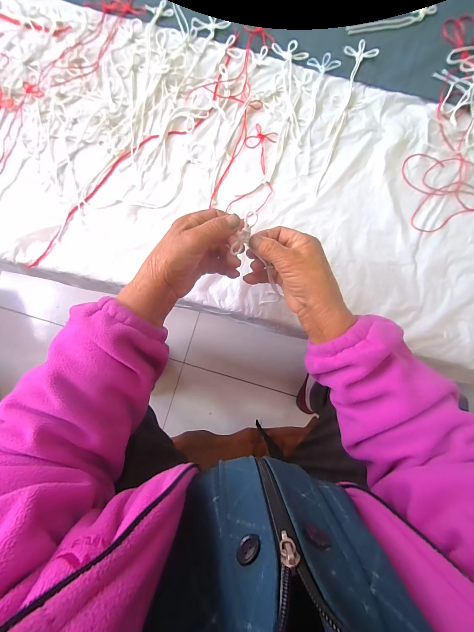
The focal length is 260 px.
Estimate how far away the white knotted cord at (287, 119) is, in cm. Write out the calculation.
Opposite edges: (275, 42), (272, 182)
Physical size: about 22.0 cm
Apparent size = sqrt((275 - 272)^2 + (182 - 42)^2) = 140 px
Depth = focal length * physical size / apparent size = 260 * 22.0 / 140 = 40.9 cm
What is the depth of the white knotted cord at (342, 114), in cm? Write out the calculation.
Opposite edges: (377, 48), (313, 195)
Physical size: about 25.5 cm
Apparent size = sqrt((377 - 313)^2 + (195 - 48)^2) = 160 px
Depth = focal length * physical size / apparent size = 260 * 25.5 / 160 = 41.4 cm
